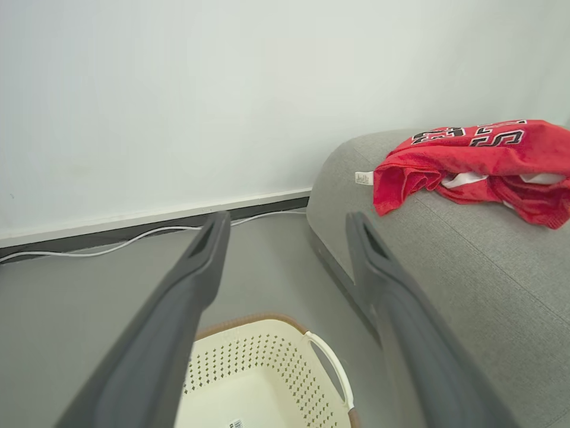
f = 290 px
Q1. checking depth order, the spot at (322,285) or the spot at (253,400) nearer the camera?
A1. the spot at (253,400)

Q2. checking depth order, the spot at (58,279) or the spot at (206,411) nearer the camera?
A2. the spot at (206,411)

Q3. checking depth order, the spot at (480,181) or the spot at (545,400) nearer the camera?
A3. the spot at (545,400)

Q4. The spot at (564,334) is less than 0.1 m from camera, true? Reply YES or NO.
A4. NO

